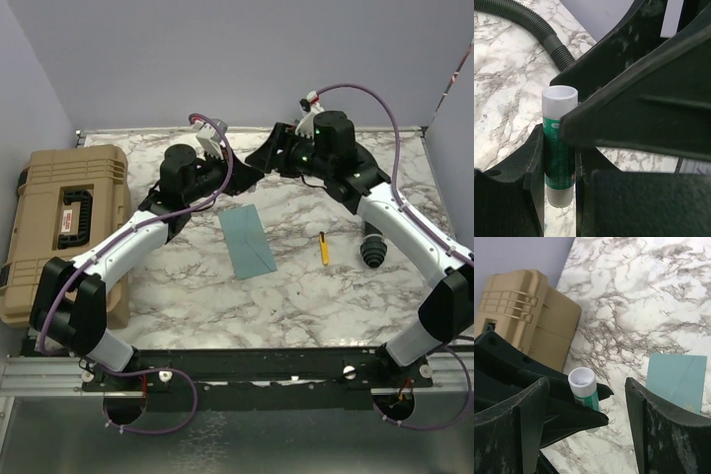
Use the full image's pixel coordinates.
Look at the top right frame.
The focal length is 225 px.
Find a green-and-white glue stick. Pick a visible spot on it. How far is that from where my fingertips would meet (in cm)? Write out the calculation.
Where the fingertips would meet: at (562, 130), depth: about 14.9 cm
Green-and-white glue stick: at (558, 148), depth: about 12.1 cm
Forward = object depth - fingertip depth = 12.1 - 14.9 = -2.8 cm
Right of the fingertips: about -0.1 cm
Down from the fingertips: about 0.6 cm
Total distance = sqrt(forward^2 + right^2 + down^2) = sqrt((-2.8)^2 + (-0.1)^2 + 0.6^2) = 2.9 cm
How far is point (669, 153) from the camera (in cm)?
9.7
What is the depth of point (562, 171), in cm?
12.5
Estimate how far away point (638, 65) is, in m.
0.09
